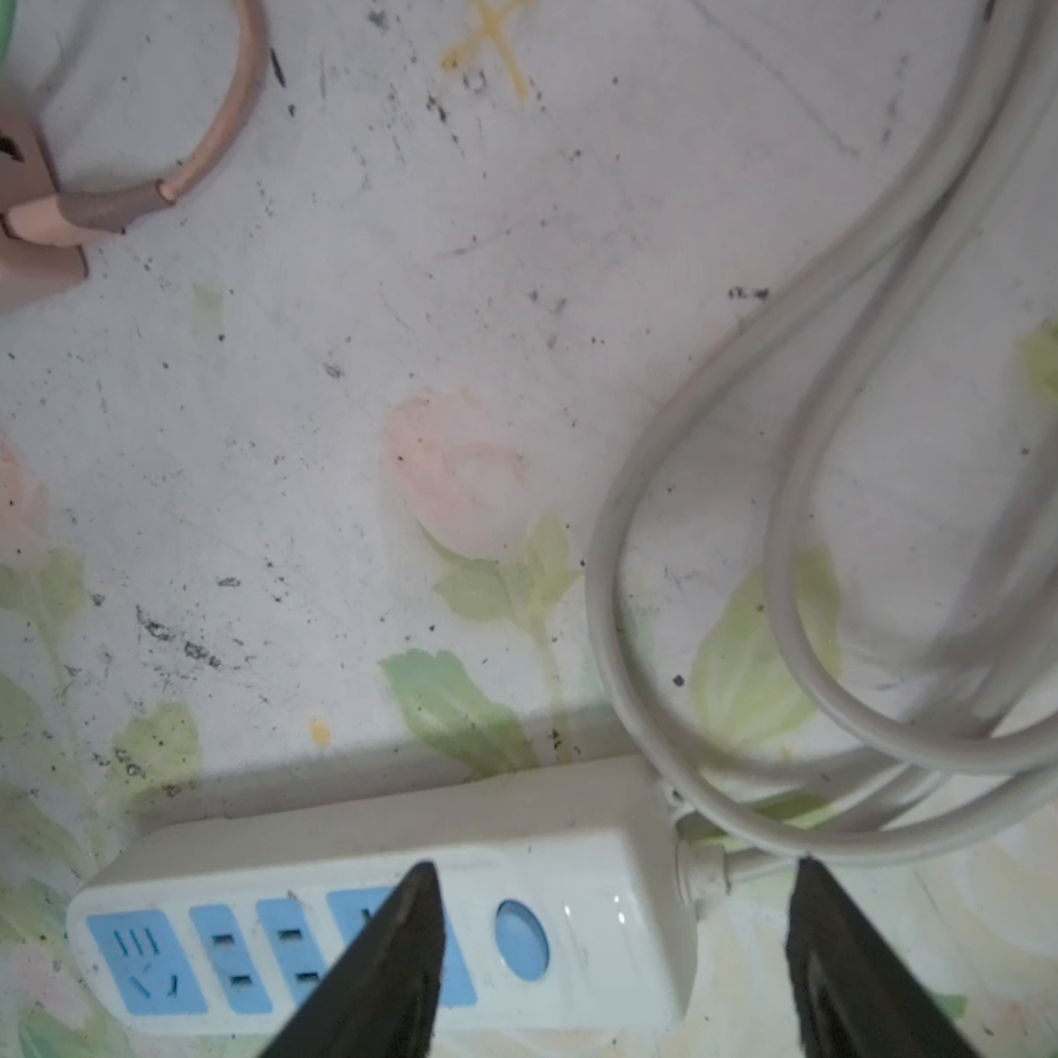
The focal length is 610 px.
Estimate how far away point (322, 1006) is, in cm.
6.6
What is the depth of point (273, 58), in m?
0.138
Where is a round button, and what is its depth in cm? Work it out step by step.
Location: (521, 939)
Opposite edges: (503, 903), (540, 978)
Size in the image = √((540 - 503)² + (978 - 903)²) = 84 px
Real size ≈ 2.0 cm
Distance from the camera = focal length × real size / size in the image = 610 × 2.0 / 84 = 14.5 cm
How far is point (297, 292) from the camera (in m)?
0.150
